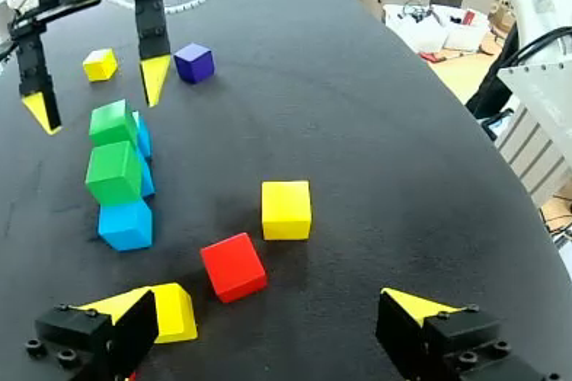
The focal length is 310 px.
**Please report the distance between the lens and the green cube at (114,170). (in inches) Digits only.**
6.9

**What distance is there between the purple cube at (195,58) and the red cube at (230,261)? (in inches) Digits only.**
8.5

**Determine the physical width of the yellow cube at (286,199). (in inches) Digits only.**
1.2

